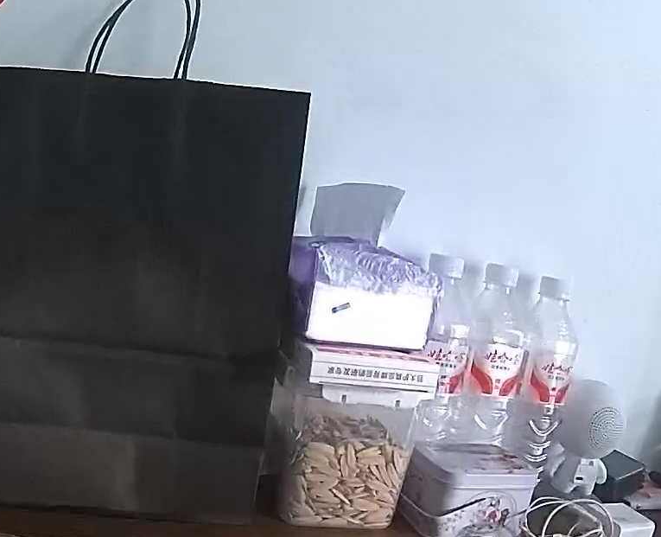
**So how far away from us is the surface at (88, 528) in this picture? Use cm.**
40.8 centimetres

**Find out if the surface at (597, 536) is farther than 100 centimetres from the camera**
no

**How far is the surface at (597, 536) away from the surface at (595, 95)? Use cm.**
45.2 centimetres

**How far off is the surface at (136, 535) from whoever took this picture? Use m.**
0.413 metres

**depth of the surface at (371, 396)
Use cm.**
46.4 centimetres

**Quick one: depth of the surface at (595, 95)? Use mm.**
659 millimetres

